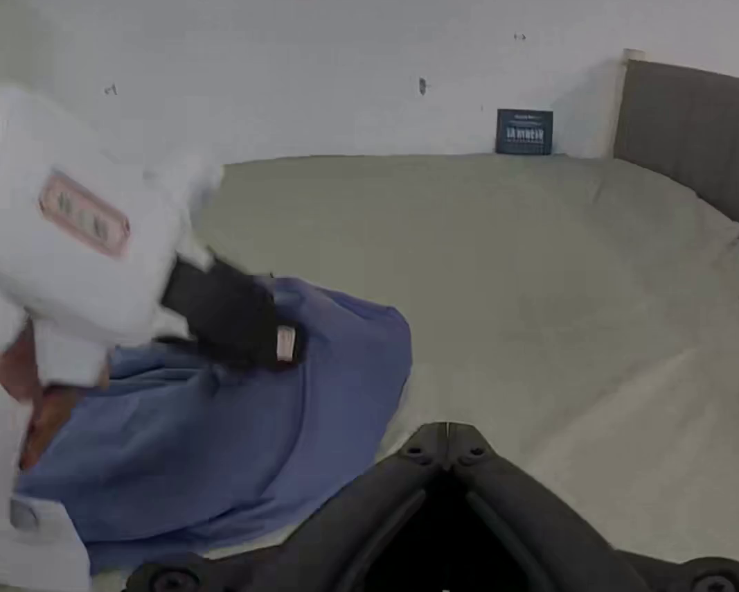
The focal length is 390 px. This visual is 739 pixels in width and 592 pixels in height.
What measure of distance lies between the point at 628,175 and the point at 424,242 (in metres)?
0.595

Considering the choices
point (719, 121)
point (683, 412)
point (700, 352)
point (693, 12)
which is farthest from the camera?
point (693, 12)

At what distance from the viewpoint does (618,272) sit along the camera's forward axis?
453mm

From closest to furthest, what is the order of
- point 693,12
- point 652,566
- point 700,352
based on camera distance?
point 652,566, point 700,352, point 693,12

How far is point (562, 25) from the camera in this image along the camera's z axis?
838 millimetres

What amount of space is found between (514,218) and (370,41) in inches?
26.66

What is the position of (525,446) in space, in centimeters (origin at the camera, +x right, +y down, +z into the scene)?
(11.9, 12.4, 28.7)

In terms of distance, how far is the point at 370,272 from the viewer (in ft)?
1.665

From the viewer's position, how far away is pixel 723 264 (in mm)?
420

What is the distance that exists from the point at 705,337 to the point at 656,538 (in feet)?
0.852

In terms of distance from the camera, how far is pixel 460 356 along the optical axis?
375 millimetres

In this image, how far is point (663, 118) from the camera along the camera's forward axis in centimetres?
68.9

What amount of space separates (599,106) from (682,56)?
38.1 centimetres

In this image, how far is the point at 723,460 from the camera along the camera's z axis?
0.737 feet

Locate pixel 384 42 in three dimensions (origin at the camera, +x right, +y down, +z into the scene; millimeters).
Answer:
(12, -674, 915)

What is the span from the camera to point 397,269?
509mm

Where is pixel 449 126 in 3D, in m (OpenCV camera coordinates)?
(0.216, -0.483, 1.037)

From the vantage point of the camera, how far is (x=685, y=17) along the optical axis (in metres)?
0.744

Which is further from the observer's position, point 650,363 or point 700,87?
point 700,87

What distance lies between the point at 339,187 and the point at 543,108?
26.65 inches

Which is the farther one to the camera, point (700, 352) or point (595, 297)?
point (595, 297)

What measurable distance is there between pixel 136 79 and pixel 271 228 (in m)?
0.846

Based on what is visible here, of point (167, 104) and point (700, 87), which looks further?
point (167, 104)
